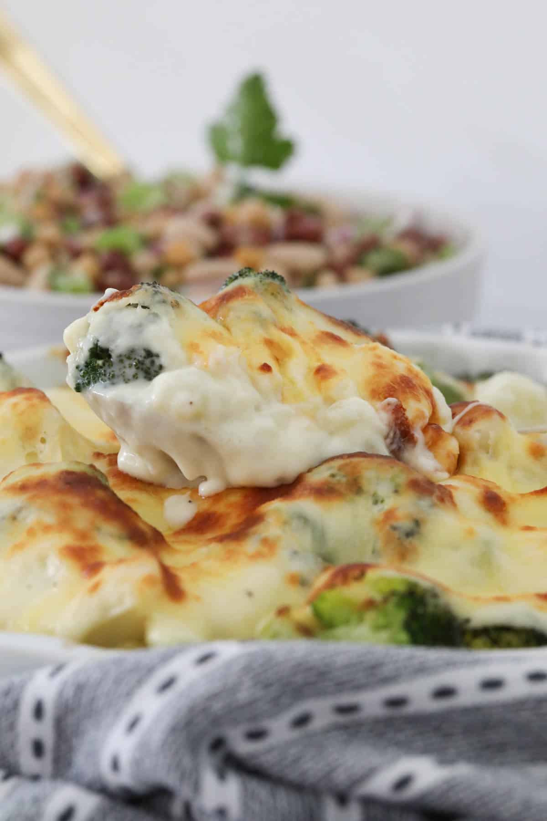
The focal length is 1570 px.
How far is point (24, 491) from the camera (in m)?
0.413
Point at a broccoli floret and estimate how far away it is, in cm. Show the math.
Location: (387, 614)
Endpoints: (312, 607), (459, 620)
Span in pixels = √((459 − 312)² + (620 − 607)²) = 148 px
True span ≈ 3.5 cm
Depth = focal length × true span ÷ span in pixels = 1570 × 3.5 ÷ 148 = 37.1 cm
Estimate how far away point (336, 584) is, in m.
0.378
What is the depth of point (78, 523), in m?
0.401
